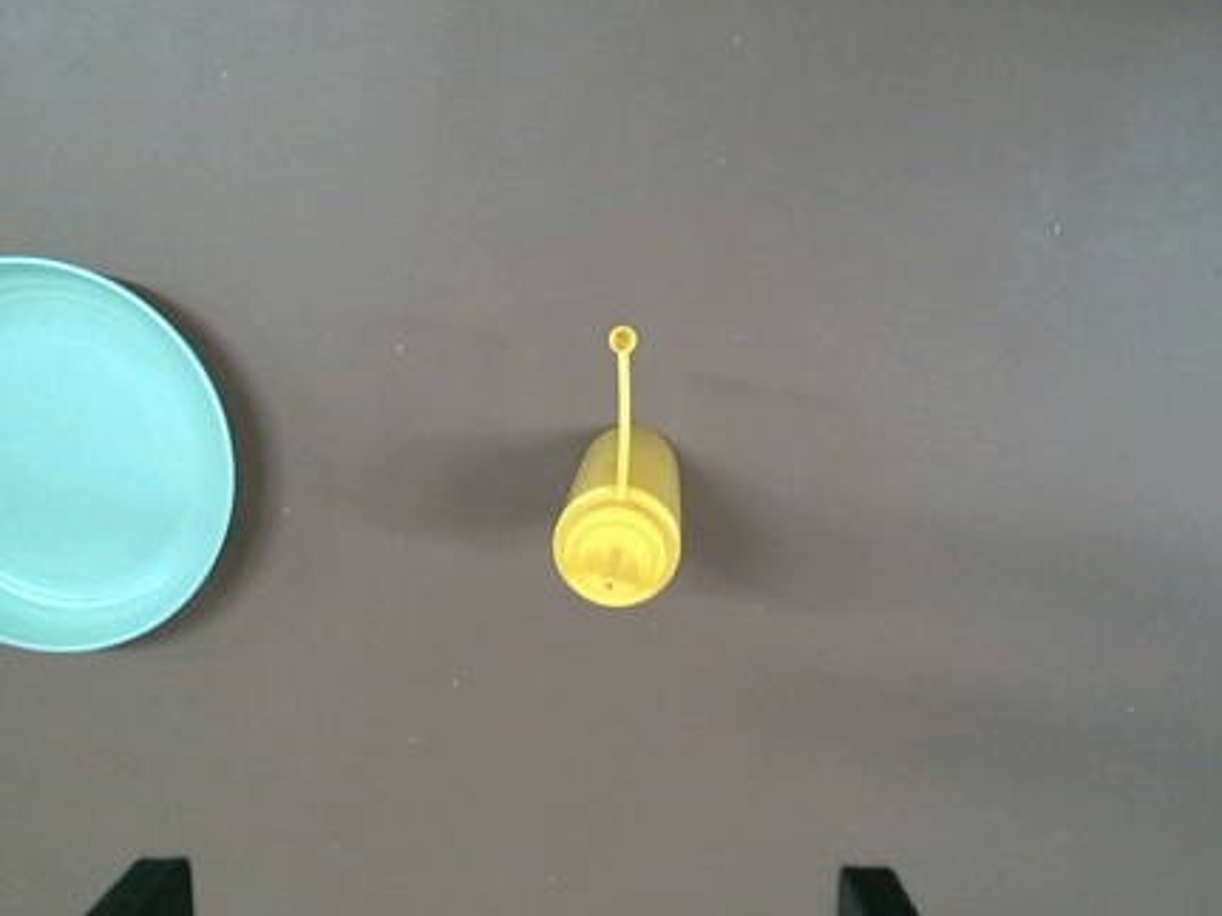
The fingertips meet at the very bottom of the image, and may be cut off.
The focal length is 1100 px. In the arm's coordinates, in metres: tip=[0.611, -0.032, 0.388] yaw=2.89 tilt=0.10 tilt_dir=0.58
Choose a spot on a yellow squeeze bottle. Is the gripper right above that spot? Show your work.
Yellow squeeze bottle: pixel (619, 540)
Spot straight below the gripper: (603, 532)
Error right in the image ≈ 0.005 m
Error up in the image ≈ -0.003 m
Image right, in the arm's axes = (cos(yaw), sin(yaw)) = (cos(2.89), sin(2.89)) = (-0.969, 0.249)
Image up, in the arm's axes = (-sin(yaw), cos(yaw)) = (-0.249, -0.969)
Move = error right × image right + error up × image up = 0.005 × (-0.969, 0.249) + (-0.003) × (-0.249, -0.969) = (-0.004, 0.004) m
Target = tip + move = (0.611, -0.032) + (-0.004, 0.004) = (0.607, -0.028) m
Length of the move = √((-0.004)² + 0.004²) = 0.006 m
Lined up (within 0.02 m)? 0.006 < 0.02, so yes
